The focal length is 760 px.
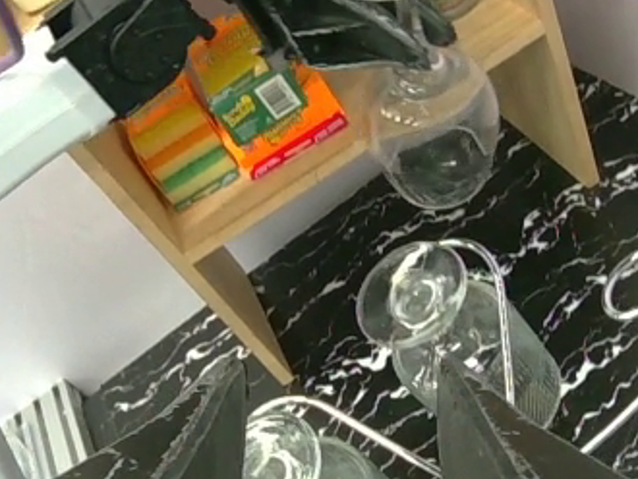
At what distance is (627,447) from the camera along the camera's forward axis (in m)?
0.598

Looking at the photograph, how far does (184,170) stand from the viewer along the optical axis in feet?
2.309

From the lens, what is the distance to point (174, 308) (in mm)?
963

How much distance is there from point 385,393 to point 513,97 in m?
0.362

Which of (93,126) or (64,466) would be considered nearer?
(93,126)

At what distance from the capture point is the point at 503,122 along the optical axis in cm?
92.5

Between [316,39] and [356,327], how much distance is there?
46.6cm

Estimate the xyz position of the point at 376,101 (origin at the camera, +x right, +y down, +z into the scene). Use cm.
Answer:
(3.0, -7.1, 39.7)

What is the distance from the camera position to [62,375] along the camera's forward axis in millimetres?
973

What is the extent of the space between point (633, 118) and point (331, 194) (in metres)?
0.363

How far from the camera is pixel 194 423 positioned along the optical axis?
4.17 inches

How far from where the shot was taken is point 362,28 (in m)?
0.367

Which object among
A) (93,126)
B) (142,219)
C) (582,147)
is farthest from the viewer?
(582,147)

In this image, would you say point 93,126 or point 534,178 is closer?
point 93,126

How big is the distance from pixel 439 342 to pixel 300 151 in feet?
1.218

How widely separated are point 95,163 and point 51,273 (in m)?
0.342

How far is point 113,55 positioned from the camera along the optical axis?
17.23 inches

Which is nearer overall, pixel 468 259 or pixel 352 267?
pixel 468 259

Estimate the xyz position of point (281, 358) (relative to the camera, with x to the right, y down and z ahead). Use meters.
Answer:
(-0.040, 0.128, 0.813)

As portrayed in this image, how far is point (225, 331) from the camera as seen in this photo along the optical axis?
0.903 m

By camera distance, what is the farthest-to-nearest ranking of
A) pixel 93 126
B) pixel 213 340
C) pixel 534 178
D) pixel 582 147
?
1. pixel 213 340
2. pixel 534 178
3. pixel 582 147
4. pixel 93 126

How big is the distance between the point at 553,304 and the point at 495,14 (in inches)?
10.88

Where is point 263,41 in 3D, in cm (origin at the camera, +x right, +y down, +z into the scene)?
(-2.9, -10.5, 41.2)
